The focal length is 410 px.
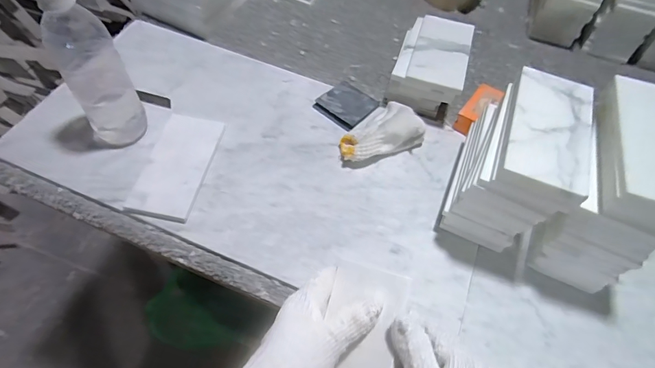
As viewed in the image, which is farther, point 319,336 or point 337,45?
point 337,45

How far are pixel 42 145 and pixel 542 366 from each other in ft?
2.12

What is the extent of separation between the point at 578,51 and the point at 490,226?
1.635 feet

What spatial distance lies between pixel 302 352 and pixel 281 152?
0.31 meters

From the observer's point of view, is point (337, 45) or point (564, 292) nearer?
point (564, 292)

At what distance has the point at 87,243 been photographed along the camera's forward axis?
1360mm

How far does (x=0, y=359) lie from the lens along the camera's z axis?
3.674 ft

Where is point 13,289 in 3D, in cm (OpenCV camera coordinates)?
(-97.0, 32.5, 125.8)

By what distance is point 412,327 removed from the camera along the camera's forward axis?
30.5cm

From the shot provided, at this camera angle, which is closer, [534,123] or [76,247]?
[534,123]

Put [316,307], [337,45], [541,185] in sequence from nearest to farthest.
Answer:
[316,307] → [541,185] → [337,45]

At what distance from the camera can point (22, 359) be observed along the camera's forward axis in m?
1.13

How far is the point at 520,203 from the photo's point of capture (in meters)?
0.40

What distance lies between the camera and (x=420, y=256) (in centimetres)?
47.5

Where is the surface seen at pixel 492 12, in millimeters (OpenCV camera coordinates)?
(322, -335, 794)

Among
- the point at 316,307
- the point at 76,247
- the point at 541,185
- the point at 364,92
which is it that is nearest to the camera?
the point at 316,307

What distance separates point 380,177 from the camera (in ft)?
1.77

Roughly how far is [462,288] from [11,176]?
563 millimetres

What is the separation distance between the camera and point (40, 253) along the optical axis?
1.30 metres

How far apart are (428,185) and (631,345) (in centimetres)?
27.6

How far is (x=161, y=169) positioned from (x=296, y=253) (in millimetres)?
201

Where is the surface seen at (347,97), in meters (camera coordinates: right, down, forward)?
(0.030, -0.127, 0.601)

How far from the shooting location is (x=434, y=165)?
550mm
